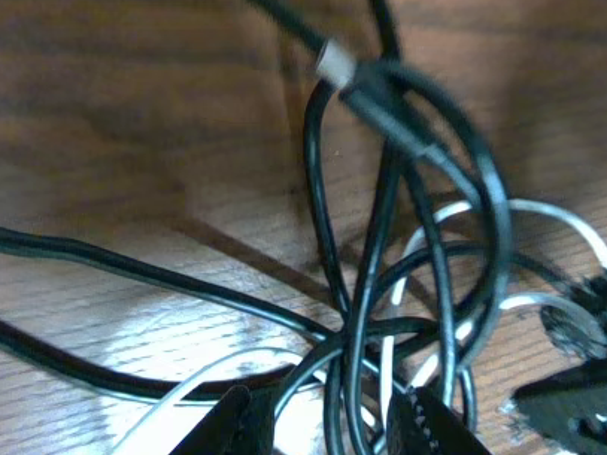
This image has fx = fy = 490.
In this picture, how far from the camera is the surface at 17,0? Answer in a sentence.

Its depth is about 11.6cm.

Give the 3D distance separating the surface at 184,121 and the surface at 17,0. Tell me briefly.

Straight line: 4.5cm.

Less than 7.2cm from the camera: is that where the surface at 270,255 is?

no

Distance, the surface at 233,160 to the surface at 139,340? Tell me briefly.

Close to 5.6cm.

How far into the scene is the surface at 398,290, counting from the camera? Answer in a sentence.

The surface at 398,290 sits about 14.8cm away.

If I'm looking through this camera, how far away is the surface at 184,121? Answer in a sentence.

I'd estimate 12.9cm.

